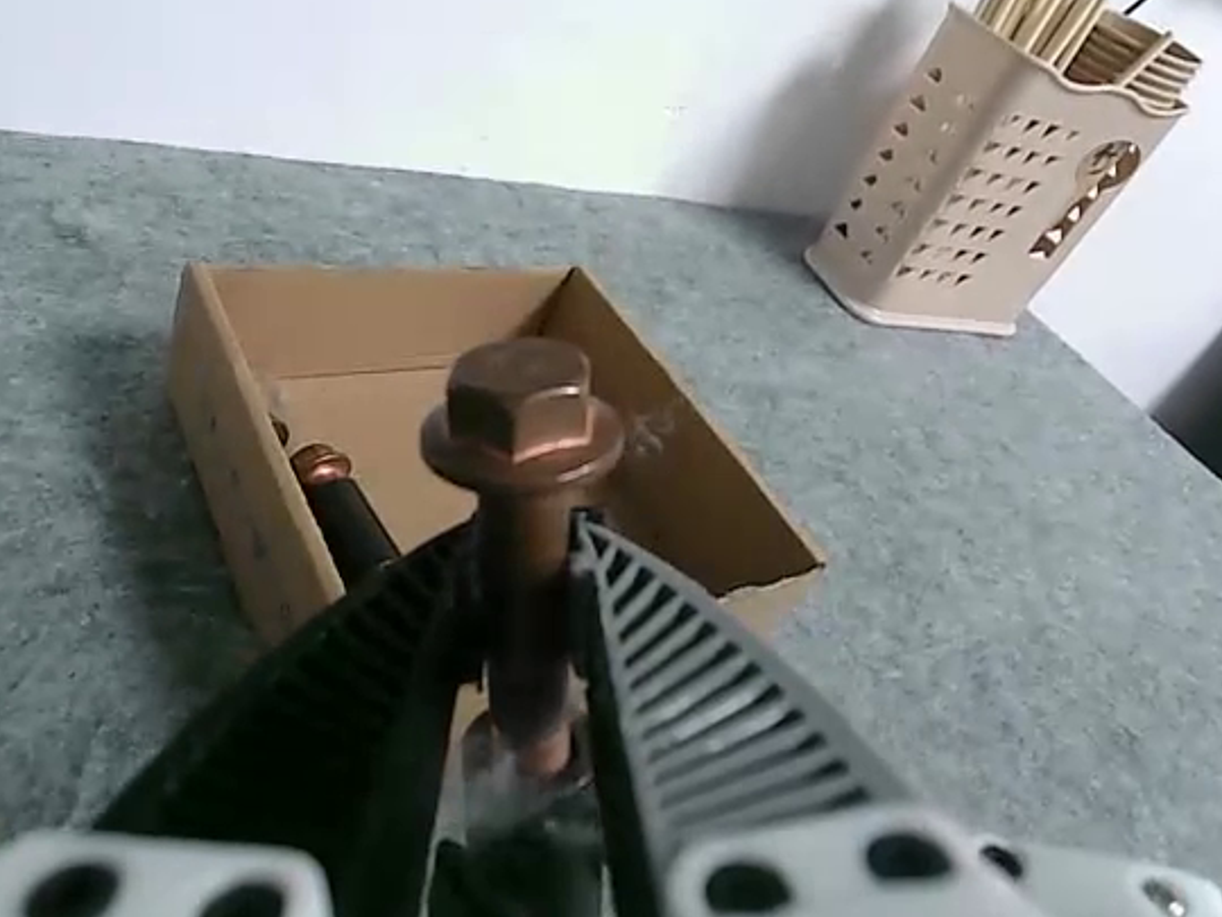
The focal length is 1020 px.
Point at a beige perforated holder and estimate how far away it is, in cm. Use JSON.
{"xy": [992, 170], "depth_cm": 55.4}
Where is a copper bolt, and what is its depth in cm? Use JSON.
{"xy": [521, 426], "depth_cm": 10.6}
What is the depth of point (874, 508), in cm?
44.2
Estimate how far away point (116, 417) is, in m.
0.32
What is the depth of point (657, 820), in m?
0.08
